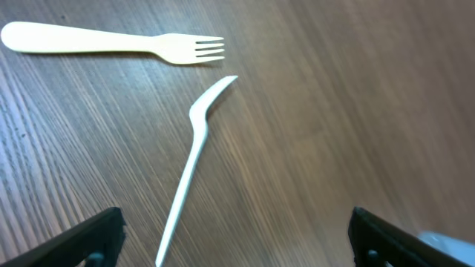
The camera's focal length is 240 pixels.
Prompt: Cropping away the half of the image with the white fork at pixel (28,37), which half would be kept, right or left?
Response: Right

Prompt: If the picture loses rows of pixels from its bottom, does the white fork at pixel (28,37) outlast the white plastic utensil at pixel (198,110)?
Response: Yes

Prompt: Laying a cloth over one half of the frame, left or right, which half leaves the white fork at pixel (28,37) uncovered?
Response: Right

